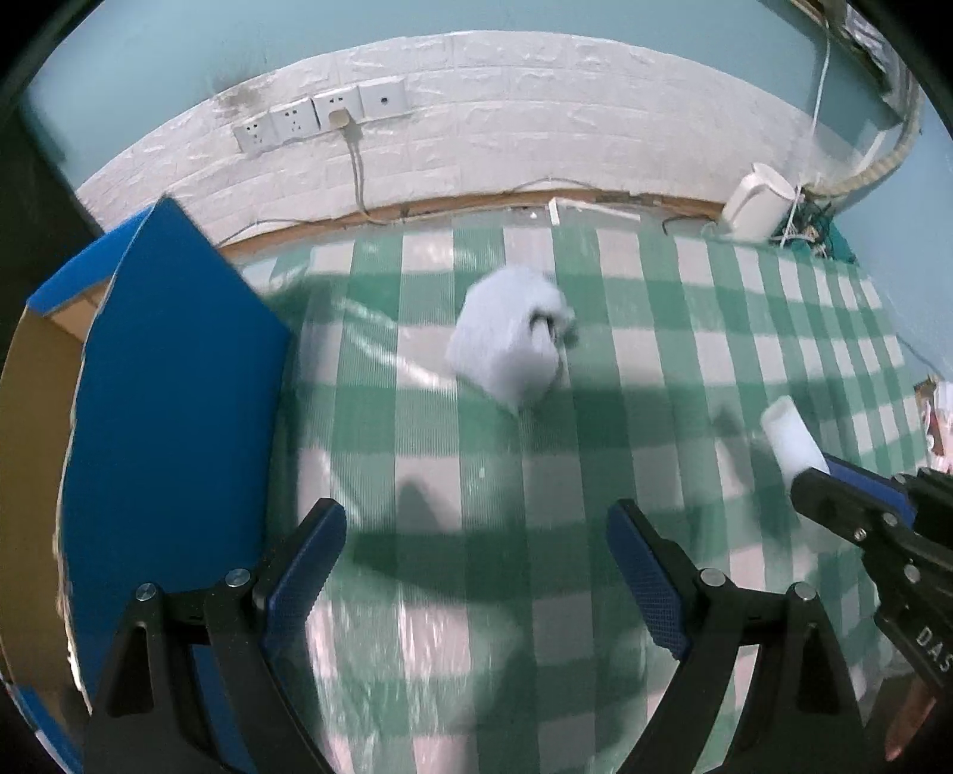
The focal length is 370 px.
### Suppose the planner mirrors the frame horizontally. Which side, left or right, holds the white kettle?
left

### If air were blown at the white kettle from the outside inward toward the photo's middle, which way would the white kettle be pushed, right or left?
left

